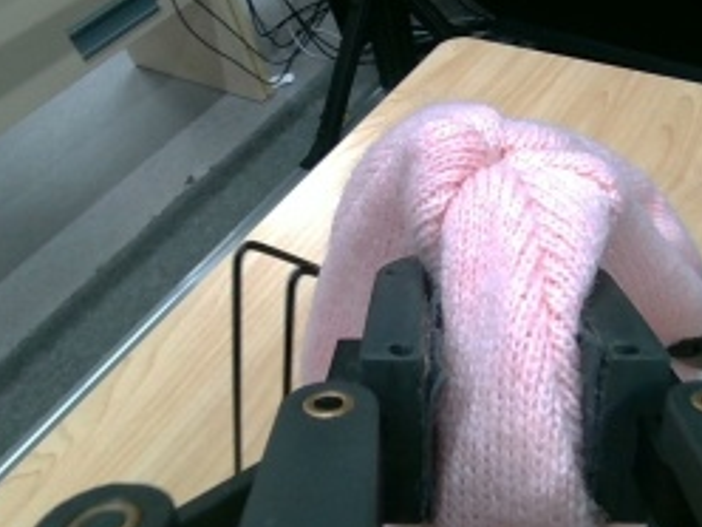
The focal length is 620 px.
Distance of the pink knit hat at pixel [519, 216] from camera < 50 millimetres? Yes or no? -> no
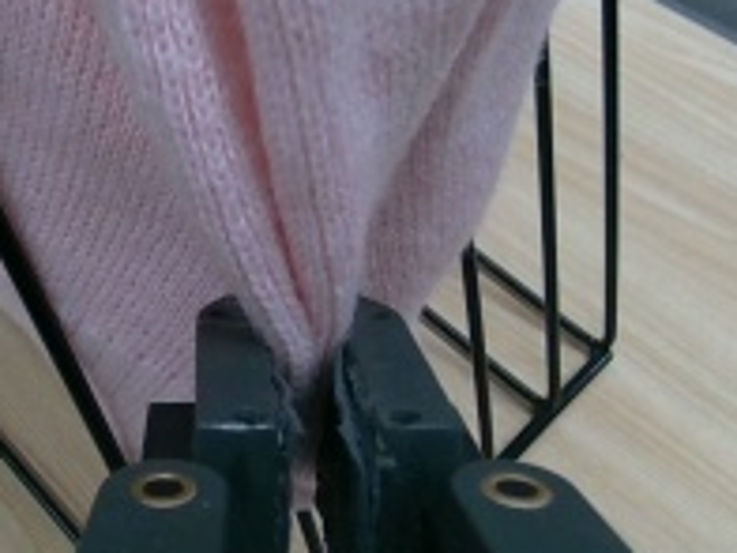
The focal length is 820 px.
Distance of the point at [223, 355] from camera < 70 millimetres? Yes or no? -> no
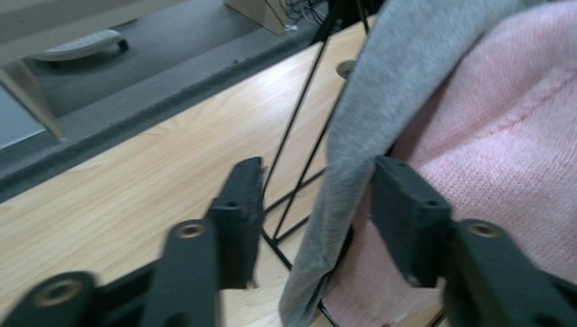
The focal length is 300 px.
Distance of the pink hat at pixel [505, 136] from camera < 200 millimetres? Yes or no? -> yes
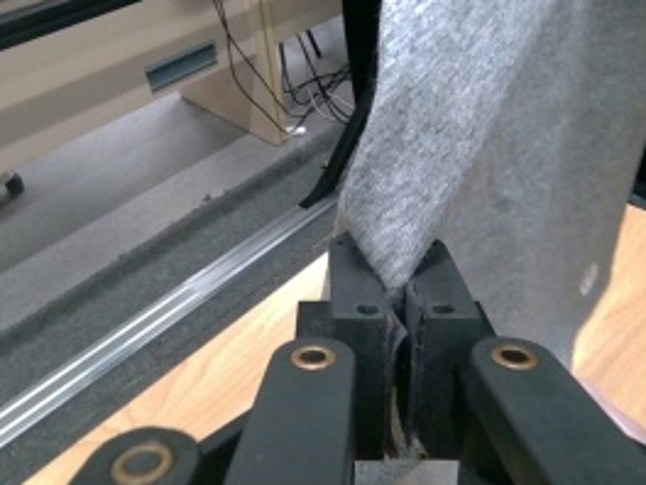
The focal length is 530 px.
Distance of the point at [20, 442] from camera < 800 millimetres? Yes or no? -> no
